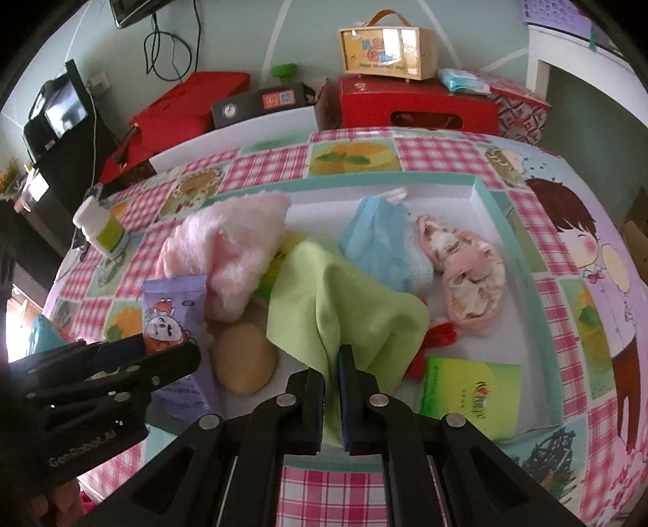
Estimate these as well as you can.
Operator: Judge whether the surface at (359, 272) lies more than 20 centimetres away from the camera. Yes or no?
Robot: no
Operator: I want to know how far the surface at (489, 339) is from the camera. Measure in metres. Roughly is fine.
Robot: roughly 0.15 metres
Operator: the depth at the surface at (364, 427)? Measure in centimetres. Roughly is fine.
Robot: roughly 7 centimetres
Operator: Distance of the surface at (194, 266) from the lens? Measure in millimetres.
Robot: roughly 143 millimetres
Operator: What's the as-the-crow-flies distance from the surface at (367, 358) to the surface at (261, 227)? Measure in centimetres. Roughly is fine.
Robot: roughly 9 centimetres
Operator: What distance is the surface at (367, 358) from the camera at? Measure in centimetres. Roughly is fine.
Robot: roughly 12 centimetres
